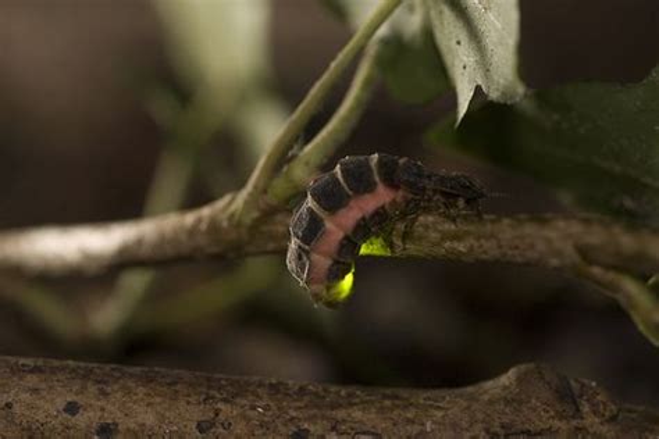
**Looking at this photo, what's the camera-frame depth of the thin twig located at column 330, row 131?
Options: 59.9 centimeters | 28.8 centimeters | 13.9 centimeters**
13.9 centimeters

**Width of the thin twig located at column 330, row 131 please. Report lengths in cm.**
0.2 centimeters

